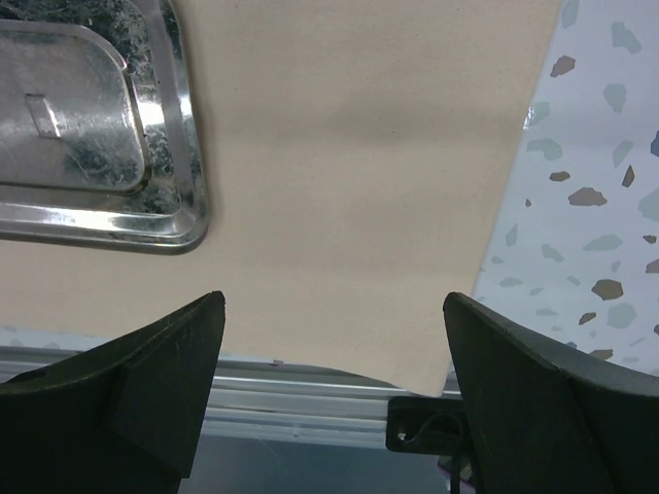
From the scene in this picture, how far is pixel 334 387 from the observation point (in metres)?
0.343

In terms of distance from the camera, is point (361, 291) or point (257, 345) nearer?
point (361, 291)

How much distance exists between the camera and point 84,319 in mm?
320

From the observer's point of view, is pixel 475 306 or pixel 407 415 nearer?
pixel 475 306

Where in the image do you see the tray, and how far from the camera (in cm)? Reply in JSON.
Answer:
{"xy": [191, 154], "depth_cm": 23.0}

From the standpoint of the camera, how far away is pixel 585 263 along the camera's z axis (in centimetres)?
25.1

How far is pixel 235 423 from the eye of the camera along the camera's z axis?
1.267ft

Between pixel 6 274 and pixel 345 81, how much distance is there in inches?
11.36

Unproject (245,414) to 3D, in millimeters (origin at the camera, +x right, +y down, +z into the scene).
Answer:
(-86, 150, 377)

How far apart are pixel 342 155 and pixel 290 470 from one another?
34.3cm

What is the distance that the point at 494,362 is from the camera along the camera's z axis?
0.103 m

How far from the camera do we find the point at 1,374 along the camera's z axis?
0.374 metres

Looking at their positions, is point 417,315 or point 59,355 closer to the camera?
point 417,315

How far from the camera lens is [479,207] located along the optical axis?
0.235 metres

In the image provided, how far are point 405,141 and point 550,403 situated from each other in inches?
6.54

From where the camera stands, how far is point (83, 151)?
23.5 centimetres

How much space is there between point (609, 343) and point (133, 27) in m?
0.354

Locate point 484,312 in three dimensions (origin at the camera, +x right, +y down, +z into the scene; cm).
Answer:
(4.3, 1.7, 11.9)
